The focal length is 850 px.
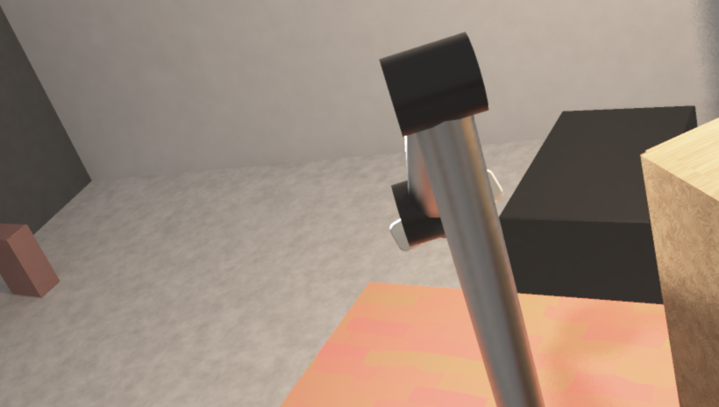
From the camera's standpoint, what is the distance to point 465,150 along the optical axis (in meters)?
0.670

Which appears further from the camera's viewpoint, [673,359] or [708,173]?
[673,359]

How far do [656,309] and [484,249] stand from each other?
72.5 cm

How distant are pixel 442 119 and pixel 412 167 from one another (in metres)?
0.101

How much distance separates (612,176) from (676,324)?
1398mm

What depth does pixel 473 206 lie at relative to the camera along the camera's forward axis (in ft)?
2.297

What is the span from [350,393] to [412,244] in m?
0.630

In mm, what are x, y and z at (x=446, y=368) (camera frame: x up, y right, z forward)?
(-266, 140, 1370)

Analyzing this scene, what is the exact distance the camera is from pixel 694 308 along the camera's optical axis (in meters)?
0.793

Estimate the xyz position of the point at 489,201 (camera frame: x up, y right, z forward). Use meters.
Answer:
(0.002, 0.108, 0.709)

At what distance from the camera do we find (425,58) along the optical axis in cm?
63.5

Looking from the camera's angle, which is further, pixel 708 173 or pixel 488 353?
pixel 488 353

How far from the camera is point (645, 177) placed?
2.547 ft

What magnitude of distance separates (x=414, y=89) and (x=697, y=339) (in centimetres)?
39.7

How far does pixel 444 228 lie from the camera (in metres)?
0.730

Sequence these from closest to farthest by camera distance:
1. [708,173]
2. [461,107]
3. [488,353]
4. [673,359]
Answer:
[461,107]
[708,173]
[488,353]
[673,359]

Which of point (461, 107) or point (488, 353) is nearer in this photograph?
point (461, 107)

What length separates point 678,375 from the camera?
2.918 feet

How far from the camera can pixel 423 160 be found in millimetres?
716

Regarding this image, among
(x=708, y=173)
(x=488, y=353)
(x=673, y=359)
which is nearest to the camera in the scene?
(x=708, y=173)

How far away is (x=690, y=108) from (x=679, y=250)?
173.7cm

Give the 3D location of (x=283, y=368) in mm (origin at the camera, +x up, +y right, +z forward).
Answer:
(-515, -236, 2656)

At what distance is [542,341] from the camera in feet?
4.453
